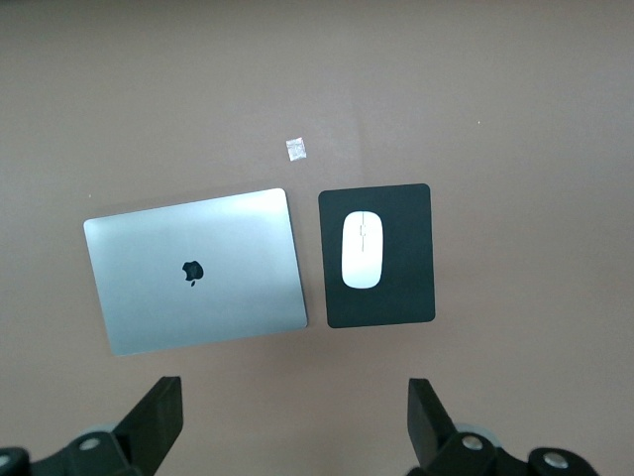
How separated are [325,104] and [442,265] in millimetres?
290

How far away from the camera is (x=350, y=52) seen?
53.9cm

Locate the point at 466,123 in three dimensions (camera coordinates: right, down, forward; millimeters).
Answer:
(210, -171, 549)

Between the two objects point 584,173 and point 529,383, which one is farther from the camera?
point 529,383

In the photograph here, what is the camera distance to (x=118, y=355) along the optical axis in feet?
1.919

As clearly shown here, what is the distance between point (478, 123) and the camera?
0.548 metres

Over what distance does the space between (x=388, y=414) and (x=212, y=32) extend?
0.624 meters

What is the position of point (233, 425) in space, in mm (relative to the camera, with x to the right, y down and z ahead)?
(-137, 290, 603)

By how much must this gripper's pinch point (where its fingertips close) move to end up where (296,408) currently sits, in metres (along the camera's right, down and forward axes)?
(-0.026, 0.197, 0.434)

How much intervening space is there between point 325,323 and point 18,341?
477mm

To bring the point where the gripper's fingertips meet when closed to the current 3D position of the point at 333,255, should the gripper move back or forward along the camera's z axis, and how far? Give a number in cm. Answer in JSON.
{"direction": "forward", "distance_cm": 40.7}

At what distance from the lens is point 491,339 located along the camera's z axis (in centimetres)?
58.3

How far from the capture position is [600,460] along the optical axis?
603mm

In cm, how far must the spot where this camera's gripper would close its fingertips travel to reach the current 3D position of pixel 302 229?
41.2

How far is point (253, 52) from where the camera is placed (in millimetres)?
540

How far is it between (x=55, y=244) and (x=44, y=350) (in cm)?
16.9

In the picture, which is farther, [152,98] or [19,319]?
[19,319]

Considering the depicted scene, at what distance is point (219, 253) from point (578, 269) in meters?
0.534

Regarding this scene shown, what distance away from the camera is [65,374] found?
23.46 inches

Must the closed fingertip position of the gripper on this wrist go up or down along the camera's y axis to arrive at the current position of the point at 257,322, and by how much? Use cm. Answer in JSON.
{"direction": "down", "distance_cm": 5.8}

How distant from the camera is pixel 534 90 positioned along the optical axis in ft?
1.779

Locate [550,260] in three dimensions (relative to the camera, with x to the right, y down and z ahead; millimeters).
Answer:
(343, 27, 568)

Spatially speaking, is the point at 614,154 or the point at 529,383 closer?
the point at 614,154

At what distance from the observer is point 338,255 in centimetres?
57.1

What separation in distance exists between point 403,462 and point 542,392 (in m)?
0.243
